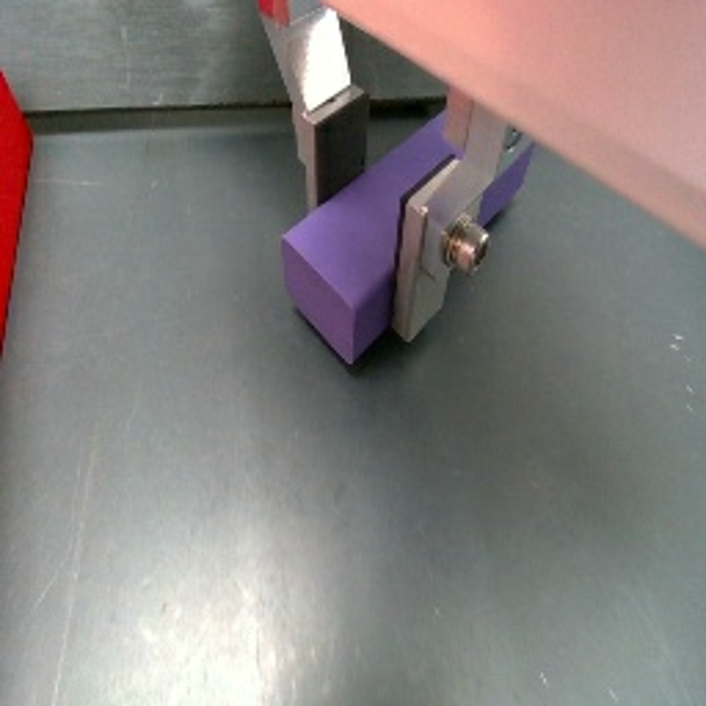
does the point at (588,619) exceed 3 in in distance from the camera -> yes
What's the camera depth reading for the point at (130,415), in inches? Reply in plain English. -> The point at (130,415) sits about 5.2 in away.
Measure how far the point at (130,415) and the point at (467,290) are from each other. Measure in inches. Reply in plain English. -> About 4.7 in apart.
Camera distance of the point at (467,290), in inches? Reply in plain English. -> I'd say 6.3 in.
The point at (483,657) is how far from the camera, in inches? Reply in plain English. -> Maybe 4.1 in.
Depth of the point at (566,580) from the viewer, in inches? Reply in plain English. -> It's 4.5 in away.
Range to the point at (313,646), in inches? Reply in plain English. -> It's about 4.1 in away.
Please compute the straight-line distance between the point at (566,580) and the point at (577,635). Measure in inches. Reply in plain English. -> Roughly 0.4 in in a straight line.
